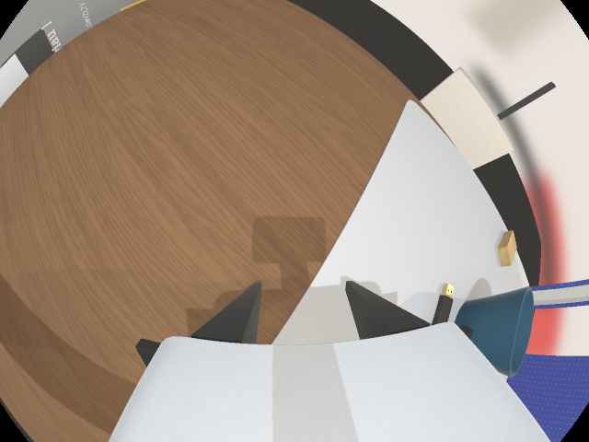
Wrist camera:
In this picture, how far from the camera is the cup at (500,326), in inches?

4.1 in

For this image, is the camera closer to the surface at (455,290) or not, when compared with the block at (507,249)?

Yes

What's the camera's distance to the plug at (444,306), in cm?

14.8 cm

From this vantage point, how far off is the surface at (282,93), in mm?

154 mm

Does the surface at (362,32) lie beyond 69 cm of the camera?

Yes

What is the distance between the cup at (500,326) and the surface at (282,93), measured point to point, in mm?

268 mm

